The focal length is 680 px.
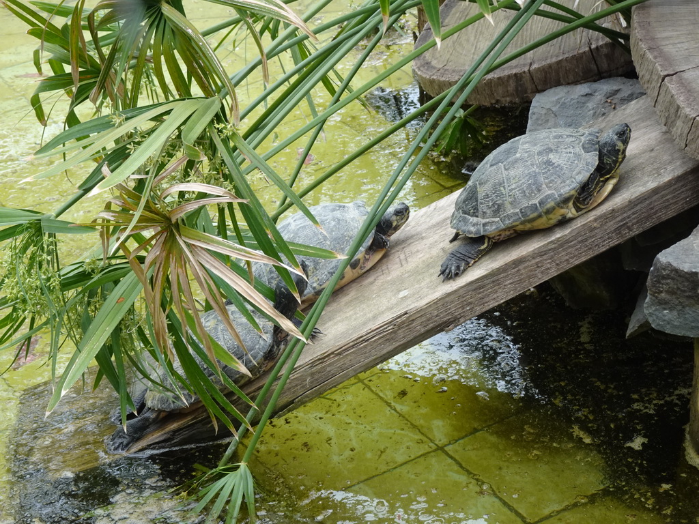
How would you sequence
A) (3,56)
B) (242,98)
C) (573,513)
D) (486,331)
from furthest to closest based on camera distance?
(3,56) → (242,98) → (486,331) → (573,513)

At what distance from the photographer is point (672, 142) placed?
2.38m

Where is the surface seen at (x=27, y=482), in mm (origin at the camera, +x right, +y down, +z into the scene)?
(-1178, 809, 2482)

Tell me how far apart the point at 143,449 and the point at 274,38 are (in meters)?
1.63

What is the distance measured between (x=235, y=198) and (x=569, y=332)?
2.02m

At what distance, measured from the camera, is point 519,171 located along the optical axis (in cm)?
229

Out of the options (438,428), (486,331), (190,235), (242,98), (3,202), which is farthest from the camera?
(242,98)

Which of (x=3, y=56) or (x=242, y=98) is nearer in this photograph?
(x=242, y=98)

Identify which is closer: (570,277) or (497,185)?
(497,185)

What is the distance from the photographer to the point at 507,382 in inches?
109

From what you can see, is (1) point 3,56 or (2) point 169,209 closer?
(2) point 169,209

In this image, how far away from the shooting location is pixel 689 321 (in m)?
1.92

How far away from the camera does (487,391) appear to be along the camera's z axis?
2.75m

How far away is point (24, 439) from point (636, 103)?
283cm

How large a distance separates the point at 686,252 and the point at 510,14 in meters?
2.14

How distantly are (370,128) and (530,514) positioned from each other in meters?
3.24

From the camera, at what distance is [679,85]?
6.95 feet

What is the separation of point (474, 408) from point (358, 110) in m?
3.08

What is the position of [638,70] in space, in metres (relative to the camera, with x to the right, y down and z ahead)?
(1.01, -0.67, 2.37)

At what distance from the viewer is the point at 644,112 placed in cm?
271

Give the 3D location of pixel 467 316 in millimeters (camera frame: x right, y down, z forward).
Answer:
(387, 179, 2230)

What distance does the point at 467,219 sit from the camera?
2312mm

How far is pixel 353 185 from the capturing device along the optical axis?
166 inches
